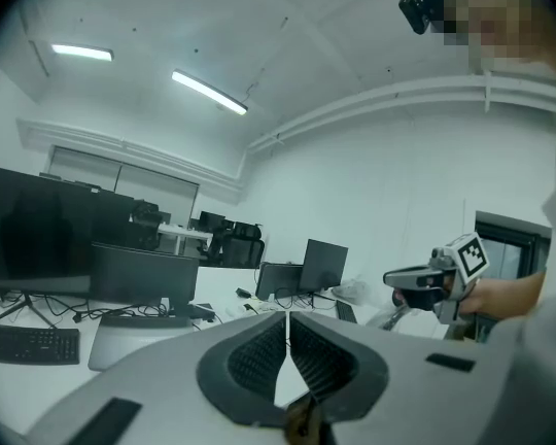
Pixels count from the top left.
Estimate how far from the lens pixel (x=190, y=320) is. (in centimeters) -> 53.7 cm or so.
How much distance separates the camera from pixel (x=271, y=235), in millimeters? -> Approximately 2680 mm.
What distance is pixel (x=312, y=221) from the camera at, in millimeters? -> 2078 mm.
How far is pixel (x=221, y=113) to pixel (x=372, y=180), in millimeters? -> About 3203 mm, straight-line.
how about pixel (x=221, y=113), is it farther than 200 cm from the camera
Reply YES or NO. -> YES
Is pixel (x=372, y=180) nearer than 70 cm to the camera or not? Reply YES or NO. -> NO
